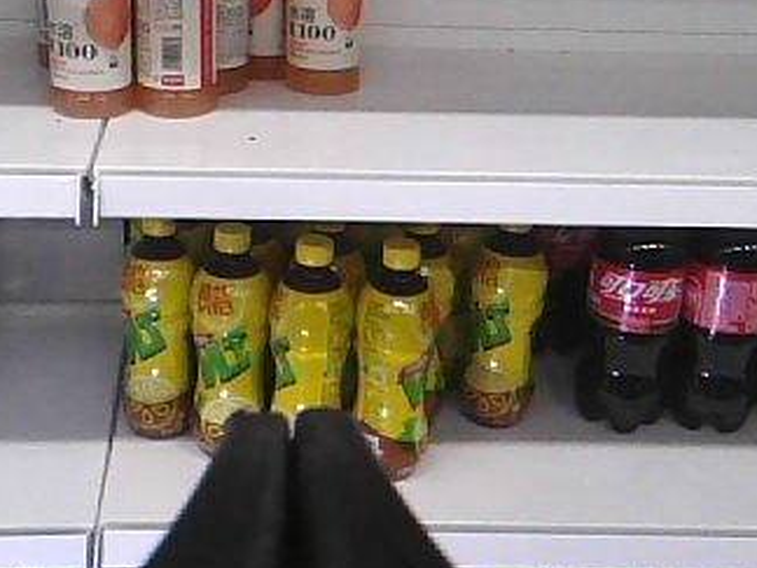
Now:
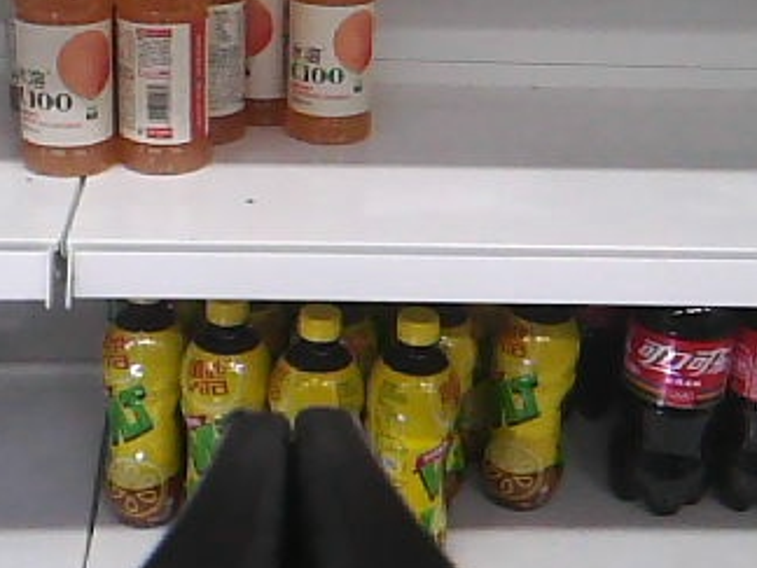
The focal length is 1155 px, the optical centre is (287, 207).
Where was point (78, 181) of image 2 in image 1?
[101, 122]
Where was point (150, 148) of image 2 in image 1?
[165, 93]
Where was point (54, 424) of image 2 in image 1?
[76, 355]
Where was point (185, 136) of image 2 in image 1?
[195, 83]
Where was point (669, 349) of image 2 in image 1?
[627, 279]
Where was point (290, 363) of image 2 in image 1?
[288, 286]
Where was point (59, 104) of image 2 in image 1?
[85, 53]
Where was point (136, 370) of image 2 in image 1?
[151, 294]
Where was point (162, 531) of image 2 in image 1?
[173, 442]
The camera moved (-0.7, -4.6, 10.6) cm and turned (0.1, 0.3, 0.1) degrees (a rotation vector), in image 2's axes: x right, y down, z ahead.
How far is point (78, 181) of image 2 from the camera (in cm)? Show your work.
Same point in image 1: (101, 122)
Lens distortion: small
Without the rotation = (101, 122) rotated by (-0.1, -0.3, -0.1) degrees = (95, 124)
Disparity in y = 124 - 181 = -57 px
Pixels from centre = 124 - 207 = -83 px
Depth = (focal length * move down - pixels from centre * move ahead) / disparity = (1155 * (-4.6) - (-83) * 10.6) / (-57) = (-5313 - (-879.8)) / (-57) = -4433.2 / (-57) = 77.8 cm
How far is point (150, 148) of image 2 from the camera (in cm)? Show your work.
Same point in image 1: (165, 93)
Lens distortion: small
Without the rotation = (165, 93) rotated by (-0.1, -0.3, -0.1) degrees = (159, 95)
Disparity in y = 95 - 148 = -53 px
Pixels from centre = 95 - 207 = -112 px
Depth = (focal length * move down - pixels from centre * move ahead) / disparity = (1155 * (-4.6) - (-112) * 10.6) / (-53) = (-5313 - (-1187.2)) / (-53) = -4125.8 / (-53) = 77.8 cm
